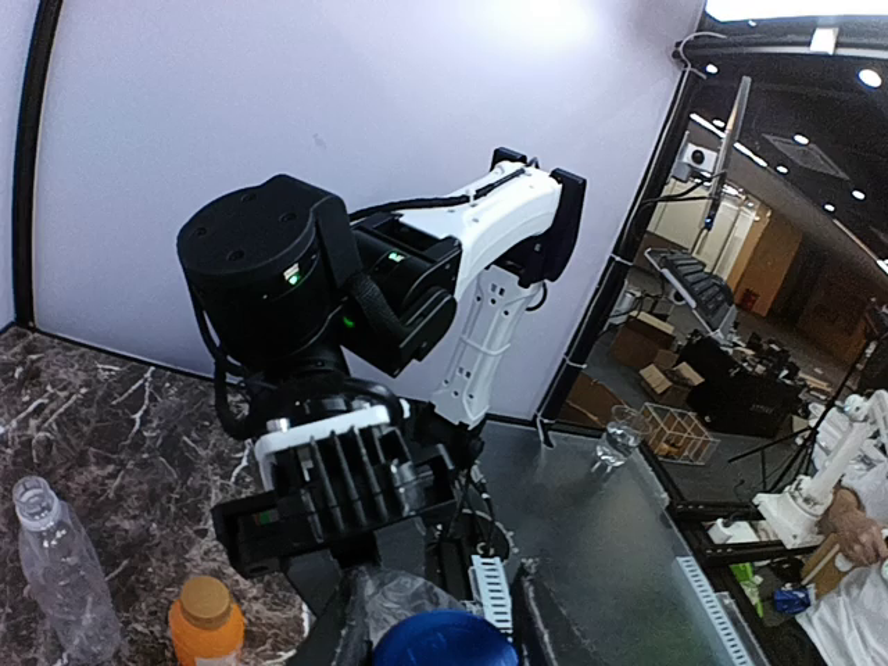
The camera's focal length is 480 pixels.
1. how far is the orange bottle in front of gripper along the direction its pointing
I need it in inches.
4.2 in
2. Q: lateral offset of the orange bottle from the end effector's fingertips. I need it in inches.
6.6 in left
3. Check the distance from my fingertips to the blue cap. I need it in inches.
0.9 in
